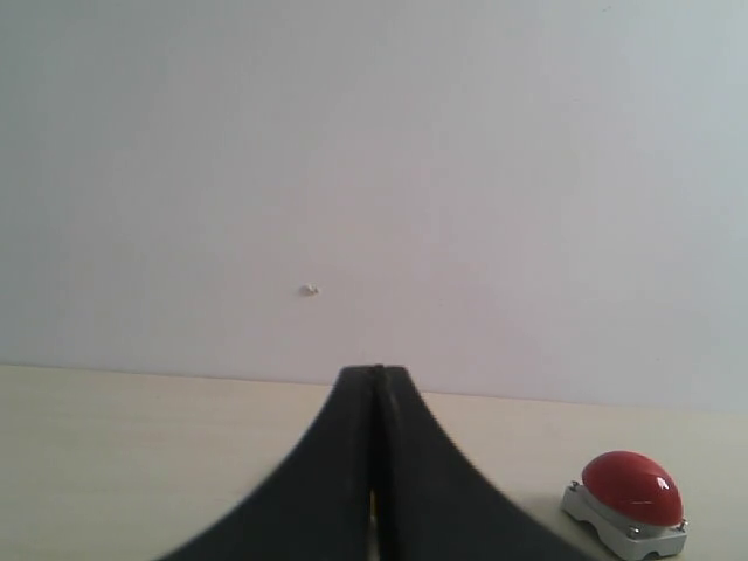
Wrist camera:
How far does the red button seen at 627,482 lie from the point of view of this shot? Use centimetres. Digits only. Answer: 50.3
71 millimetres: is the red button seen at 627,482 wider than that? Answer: nope
